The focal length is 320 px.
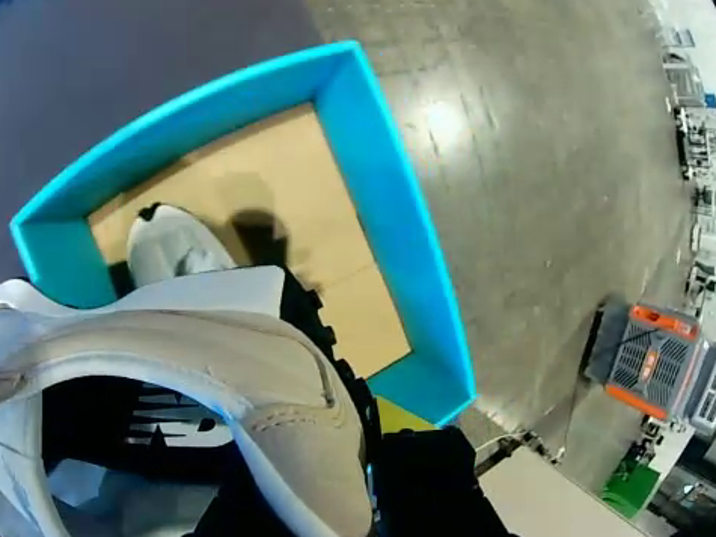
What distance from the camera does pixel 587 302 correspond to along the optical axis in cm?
207.8

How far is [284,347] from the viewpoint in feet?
0.289

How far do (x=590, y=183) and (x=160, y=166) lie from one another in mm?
2521

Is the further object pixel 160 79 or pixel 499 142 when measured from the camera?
pixel 499 142

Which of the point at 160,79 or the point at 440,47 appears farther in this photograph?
the point at 440,47

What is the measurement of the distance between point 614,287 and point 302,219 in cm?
317.3

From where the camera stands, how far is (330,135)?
321mm

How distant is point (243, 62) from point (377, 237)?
0.846ft

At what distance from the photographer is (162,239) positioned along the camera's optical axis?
23.9 centimetres

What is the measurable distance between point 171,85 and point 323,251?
0.267 m

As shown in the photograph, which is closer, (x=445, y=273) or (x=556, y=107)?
(x=445, y=273)

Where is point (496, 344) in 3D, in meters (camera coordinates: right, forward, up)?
(0.808, 1.687, -0.435)

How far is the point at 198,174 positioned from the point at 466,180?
51.69 inches

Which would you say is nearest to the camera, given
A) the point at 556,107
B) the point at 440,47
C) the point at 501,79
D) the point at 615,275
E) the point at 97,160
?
the point at 97,160

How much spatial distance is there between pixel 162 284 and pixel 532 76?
2.104 metres

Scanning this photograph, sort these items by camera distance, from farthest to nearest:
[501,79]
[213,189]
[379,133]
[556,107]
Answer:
[556,107] > [501,79] > [213,189] > [379,133]

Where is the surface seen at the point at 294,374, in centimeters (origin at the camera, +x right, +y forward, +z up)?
(-1.7, 8.0, -2.8)

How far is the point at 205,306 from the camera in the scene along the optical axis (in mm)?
109

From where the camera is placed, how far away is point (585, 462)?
11.024ft

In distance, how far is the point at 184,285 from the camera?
119 mm

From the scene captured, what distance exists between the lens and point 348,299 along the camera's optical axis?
1.268ft

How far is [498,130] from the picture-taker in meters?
1.403

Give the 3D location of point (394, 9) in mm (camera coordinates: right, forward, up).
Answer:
(167, 1074, 1168)
